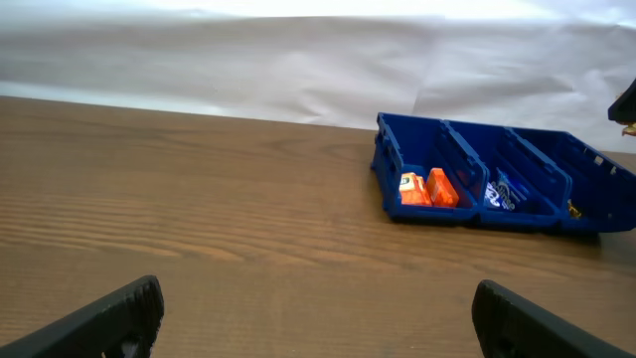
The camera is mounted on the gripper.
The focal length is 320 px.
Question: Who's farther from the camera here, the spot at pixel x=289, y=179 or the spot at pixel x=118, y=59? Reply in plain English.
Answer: I think the spot at pixel x=118, y=59.

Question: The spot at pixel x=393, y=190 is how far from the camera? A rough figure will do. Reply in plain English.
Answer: Roughly 38 cm.

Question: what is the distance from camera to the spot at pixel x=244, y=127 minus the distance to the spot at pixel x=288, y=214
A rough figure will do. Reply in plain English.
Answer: Around 19 cm deeper.

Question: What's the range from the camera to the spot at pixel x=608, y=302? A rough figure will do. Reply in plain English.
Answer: 32 cm, roughly.

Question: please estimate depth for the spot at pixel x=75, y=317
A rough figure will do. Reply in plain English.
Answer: Somewhere near 7 cm.

